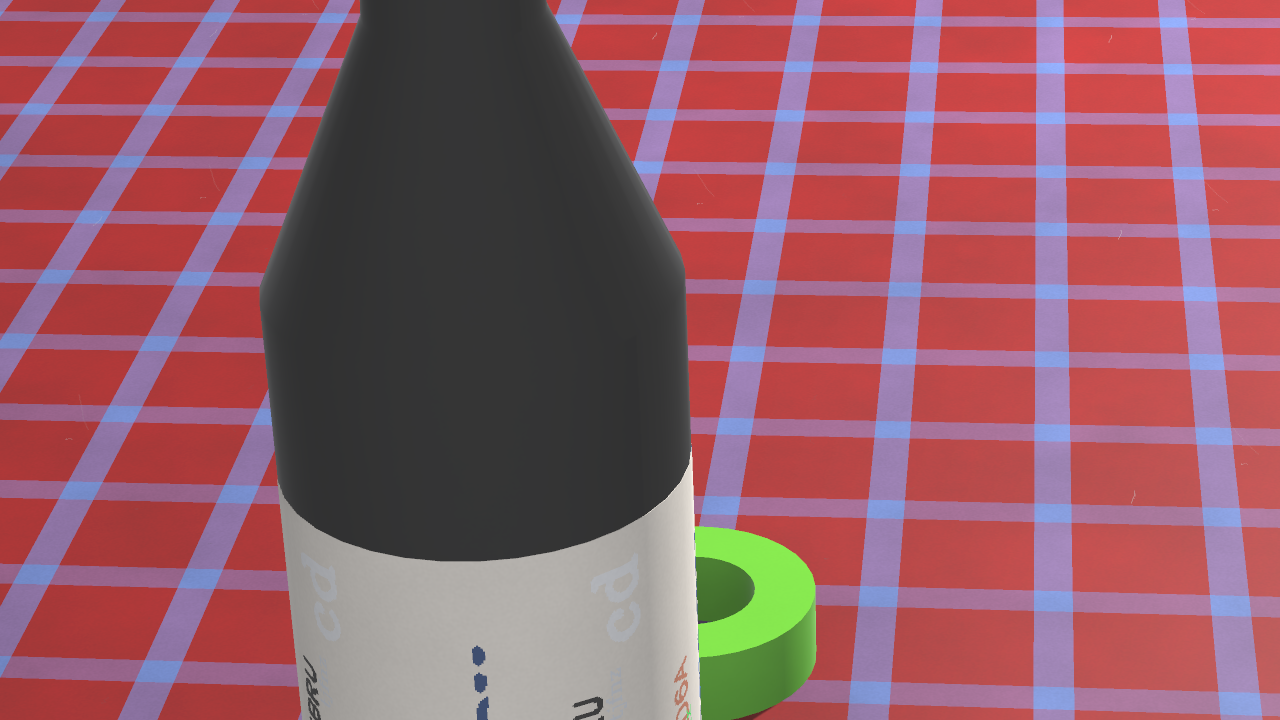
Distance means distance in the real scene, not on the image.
[INFO] measured distance pixel x=383, y=452 to pixel x=918, y=657: 28 cm
[INFO] measured distance pixel x=616, y=683 to pixel x=285, y=649: 25 cm
[INFO] measured distance pixel x=389, y=491 to pixel x=70, y=50: 67 cm
[INFO] depth to pixel x=616, y=683: 57 cm
[INFO] pixel x=285, y=649 camera distance: 81 cm
